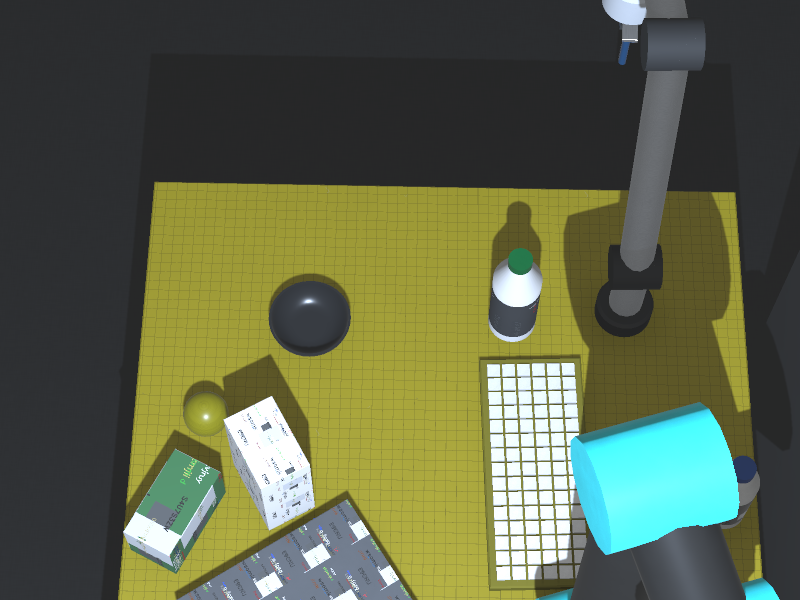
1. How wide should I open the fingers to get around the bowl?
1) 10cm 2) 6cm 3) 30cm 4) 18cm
1
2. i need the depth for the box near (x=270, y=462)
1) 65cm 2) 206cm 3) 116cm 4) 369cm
2
